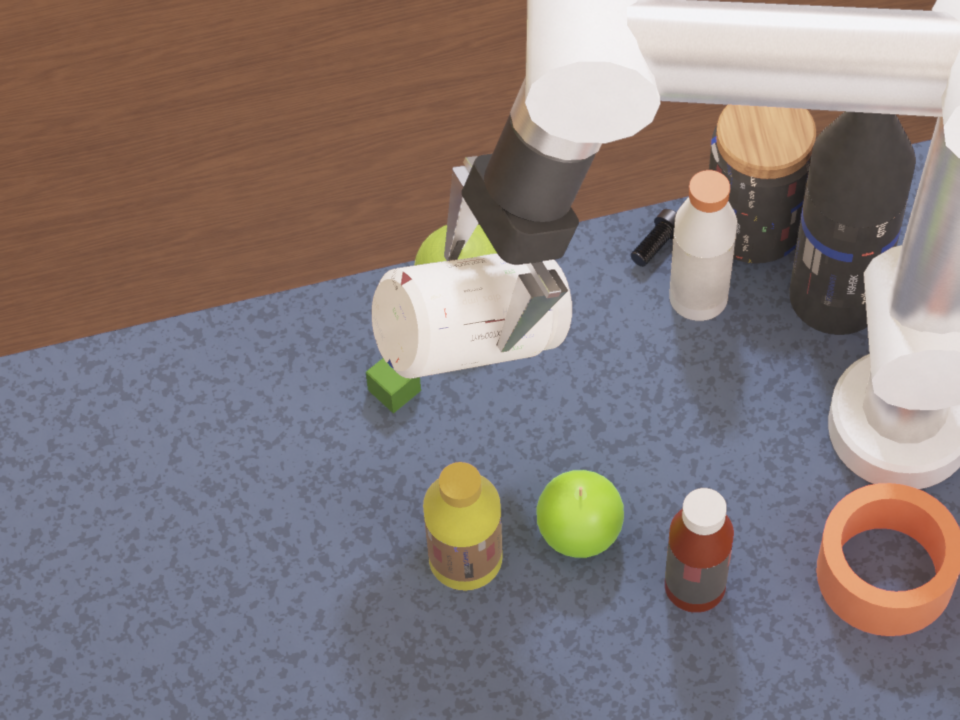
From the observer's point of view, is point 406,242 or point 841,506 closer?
point 841,506

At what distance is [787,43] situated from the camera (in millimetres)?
1369

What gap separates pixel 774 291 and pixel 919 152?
18.9cm

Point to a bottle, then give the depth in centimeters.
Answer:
(463, 528), 160.7 centimeters

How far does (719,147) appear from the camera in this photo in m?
1.739

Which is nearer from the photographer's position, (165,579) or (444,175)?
(165,579)

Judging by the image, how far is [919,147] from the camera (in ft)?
6.184

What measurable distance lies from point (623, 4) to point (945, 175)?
0.761 ft

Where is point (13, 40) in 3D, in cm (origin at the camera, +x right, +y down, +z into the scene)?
(-61.1, -41.8, 293.8)

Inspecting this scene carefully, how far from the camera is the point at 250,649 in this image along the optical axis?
1662 mm

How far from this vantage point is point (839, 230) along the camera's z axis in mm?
1672

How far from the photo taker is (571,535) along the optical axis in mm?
1651

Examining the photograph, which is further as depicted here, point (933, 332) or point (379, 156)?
point (379, 156)

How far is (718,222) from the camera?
169.9 cm

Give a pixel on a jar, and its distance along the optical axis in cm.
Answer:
(764, 175), 172.4 cm

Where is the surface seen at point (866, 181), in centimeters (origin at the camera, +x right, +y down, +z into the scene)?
(28.0, -12.9, 162.3)

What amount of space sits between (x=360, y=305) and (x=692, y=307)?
0.879 ft

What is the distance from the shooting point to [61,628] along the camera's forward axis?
5.496ft

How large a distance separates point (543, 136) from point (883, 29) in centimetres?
23.1
